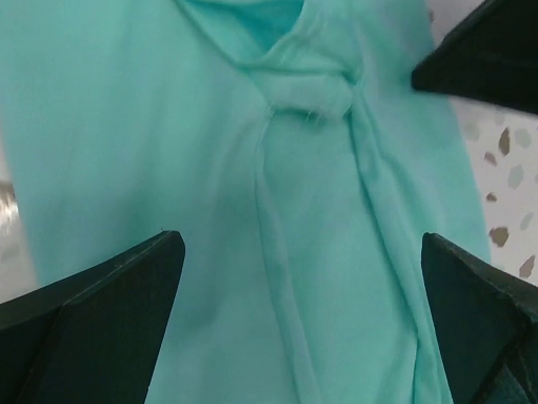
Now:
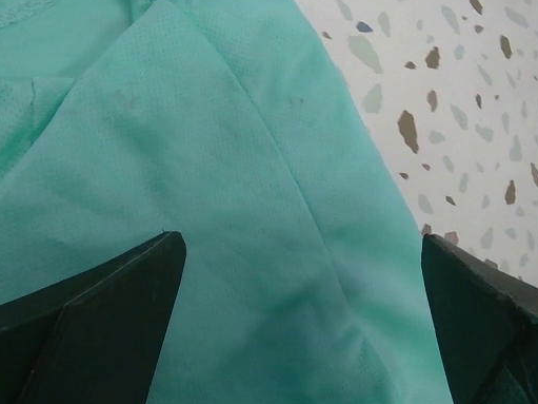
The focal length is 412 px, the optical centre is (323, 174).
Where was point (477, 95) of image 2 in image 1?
out of view
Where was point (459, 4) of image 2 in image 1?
out of view
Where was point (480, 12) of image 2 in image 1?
out of view
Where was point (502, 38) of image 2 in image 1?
out of view
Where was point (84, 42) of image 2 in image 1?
out of view
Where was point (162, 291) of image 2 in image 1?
on the gripper
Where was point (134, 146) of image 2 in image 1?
out of view
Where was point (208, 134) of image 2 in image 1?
out of view
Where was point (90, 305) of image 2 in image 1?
on the gripper
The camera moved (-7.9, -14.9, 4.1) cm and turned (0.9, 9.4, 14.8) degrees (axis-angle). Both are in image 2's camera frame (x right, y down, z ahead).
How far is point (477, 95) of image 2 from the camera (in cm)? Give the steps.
In image 1: out of view, so can't triangulate
Depth ≈ 28.2 cm
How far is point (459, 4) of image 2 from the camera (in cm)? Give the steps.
In image 1: out of view, so can't triangulate
Depth ≈ 29.0 cm
